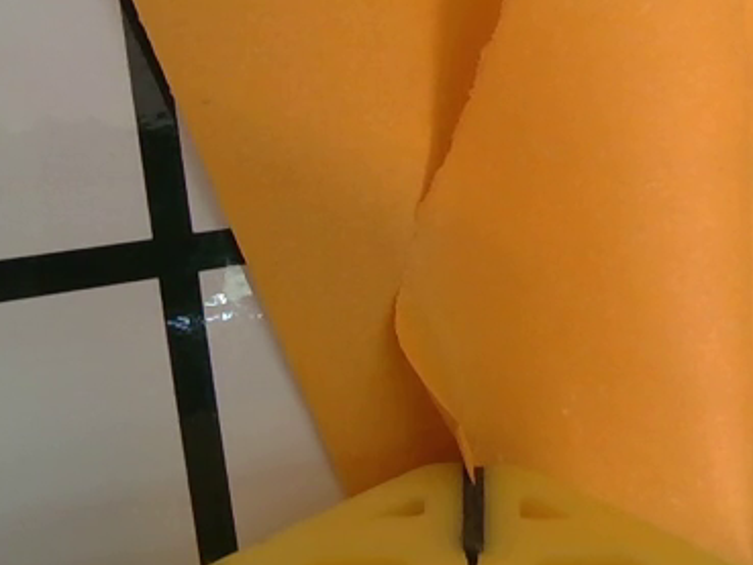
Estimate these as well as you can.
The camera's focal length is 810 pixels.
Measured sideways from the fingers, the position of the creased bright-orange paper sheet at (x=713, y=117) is 27mm right.
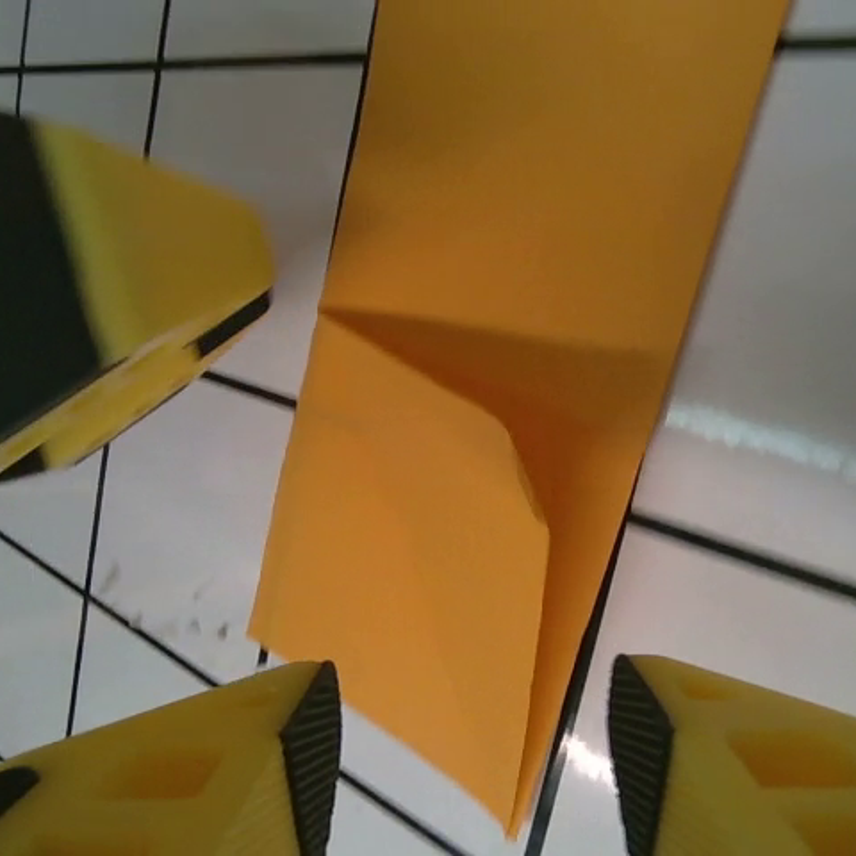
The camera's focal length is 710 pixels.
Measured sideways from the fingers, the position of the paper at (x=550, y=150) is 19mm right.
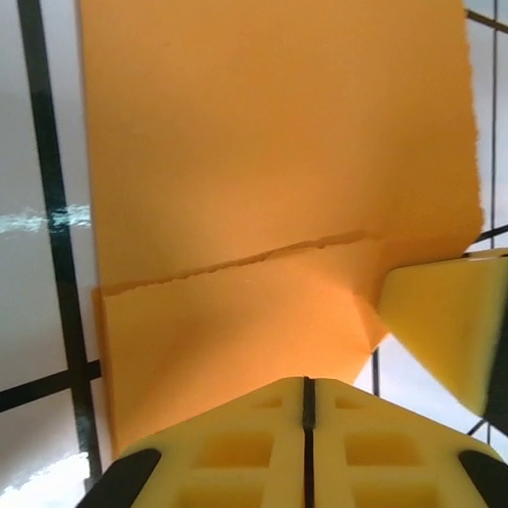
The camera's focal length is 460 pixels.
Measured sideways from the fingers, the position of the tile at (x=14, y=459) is 57mm left.
